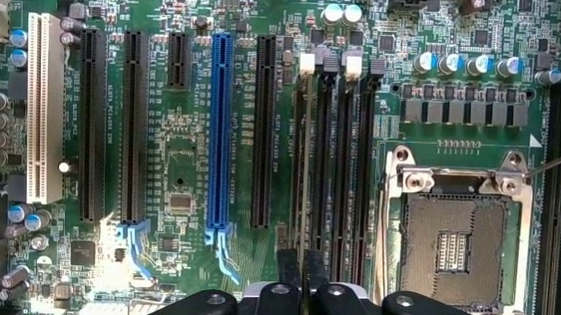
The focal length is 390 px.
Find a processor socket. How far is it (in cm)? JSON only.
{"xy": [452, 241], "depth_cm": 19.1}
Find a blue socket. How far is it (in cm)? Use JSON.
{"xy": [218, 137], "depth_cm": 18.2}
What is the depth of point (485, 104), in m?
0.18
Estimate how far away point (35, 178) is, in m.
0.17
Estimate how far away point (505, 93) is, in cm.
18.8
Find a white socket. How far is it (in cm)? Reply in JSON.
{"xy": [44, 108], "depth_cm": 17.3}
